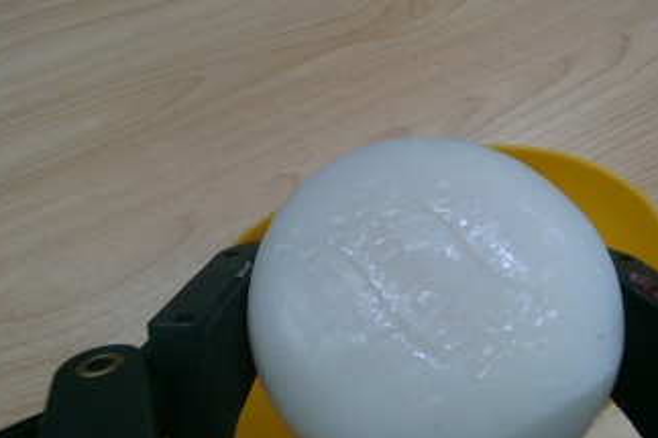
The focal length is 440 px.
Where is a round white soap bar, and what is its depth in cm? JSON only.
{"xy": [434, 310], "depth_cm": 6.9}
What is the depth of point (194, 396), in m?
0.067
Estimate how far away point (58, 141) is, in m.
0.178
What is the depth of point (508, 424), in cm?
6.4
